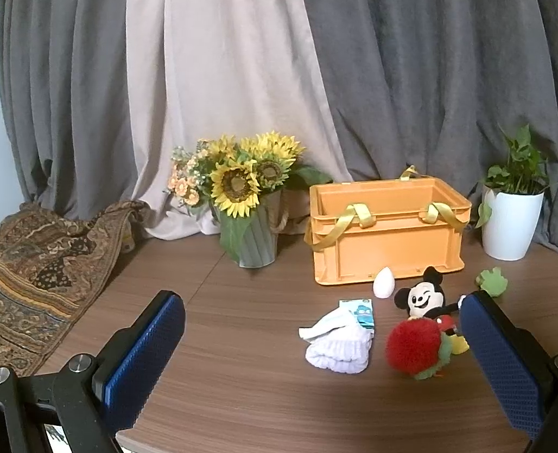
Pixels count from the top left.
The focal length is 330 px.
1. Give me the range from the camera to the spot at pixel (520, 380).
2.4 in
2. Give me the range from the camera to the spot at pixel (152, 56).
27.6 in
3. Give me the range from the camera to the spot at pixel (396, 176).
28.8 in
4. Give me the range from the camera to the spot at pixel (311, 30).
26.8 in
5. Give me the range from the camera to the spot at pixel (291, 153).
26.3 in
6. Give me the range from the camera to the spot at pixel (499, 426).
10.9 in
